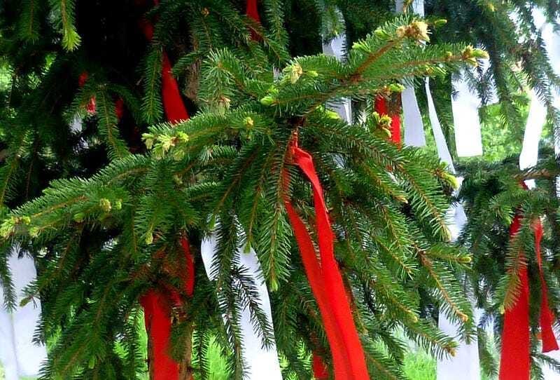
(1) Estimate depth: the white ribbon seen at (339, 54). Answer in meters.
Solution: 2.139 m.
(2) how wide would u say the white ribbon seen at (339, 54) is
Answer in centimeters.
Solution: 4.5 cm.
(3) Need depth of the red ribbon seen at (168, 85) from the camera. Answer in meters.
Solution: 1.812 m.
